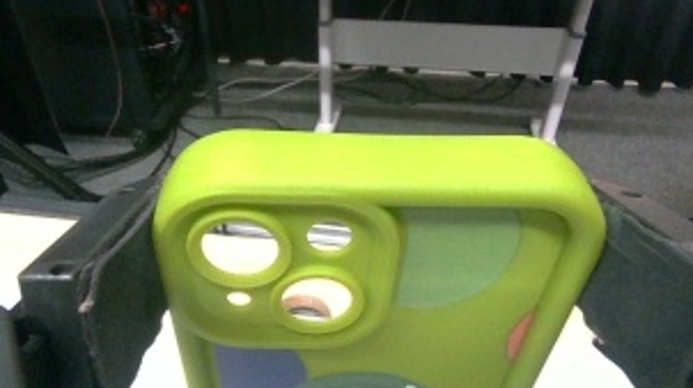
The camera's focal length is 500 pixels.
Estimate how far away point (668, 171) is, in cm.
161.5
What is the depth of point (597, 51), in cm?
200.1
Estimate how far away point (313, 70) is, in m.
2.228
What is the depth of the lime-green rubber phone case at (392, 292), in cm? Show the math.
Real size ≈ 6.9 cm
Edge pixels: (168, 292), (579, 292)
Size in the image = 579 − 168 = 411 px
Depth = focal length × real size ÷ size in the image = 500 × 6.9 ÷ 411 = 8.4 cm
